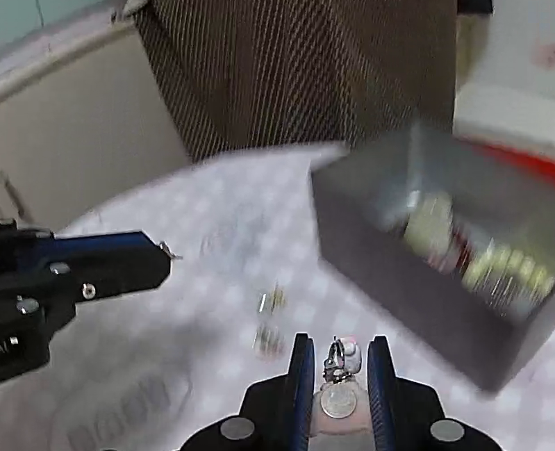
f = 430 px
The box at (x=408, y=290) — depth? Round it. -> 20 centimetres
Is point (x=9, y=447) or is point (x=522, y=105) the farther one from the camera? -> point (x=522, y=105)
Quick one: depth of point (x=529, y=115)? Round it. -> 100 centimetres
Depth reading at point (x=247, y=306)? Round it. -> 26 centimetres
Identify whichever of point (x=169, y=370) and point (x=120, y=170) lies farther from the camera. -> point (x=120, y=170)
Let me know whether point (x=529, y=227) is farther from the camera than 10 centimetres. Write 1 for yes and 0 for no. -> 1
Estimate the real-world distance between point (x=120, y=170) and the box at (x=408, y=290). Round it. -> 83 centimetres
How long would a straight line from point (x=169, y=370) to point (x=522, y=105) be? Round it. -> 119 centimetres
